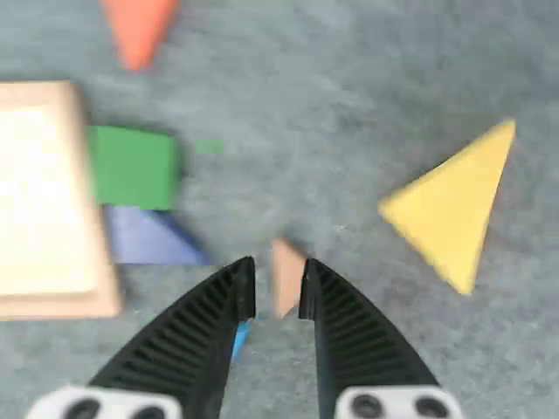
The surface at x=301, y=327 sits 229 millimeters from the camera.
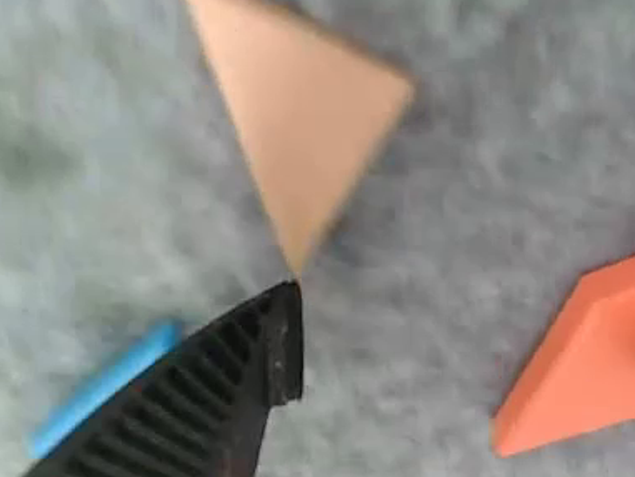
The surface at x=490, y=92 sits 96 millimeters from the camera.
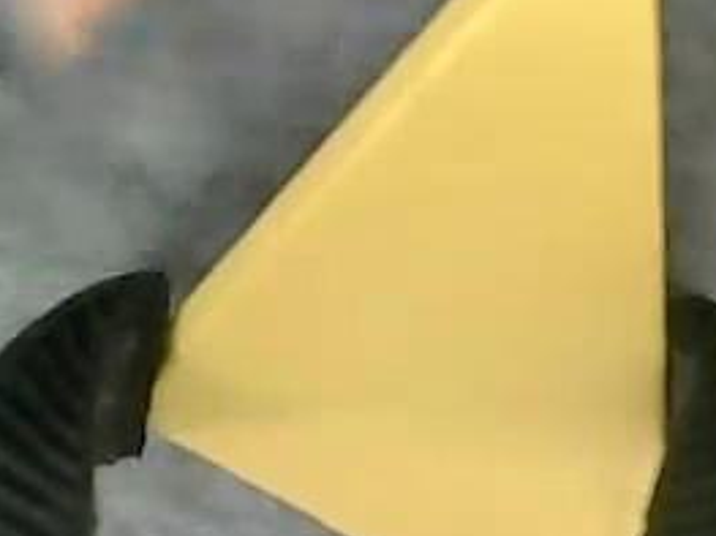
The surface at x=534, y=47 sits 100 millimeters from the camera.
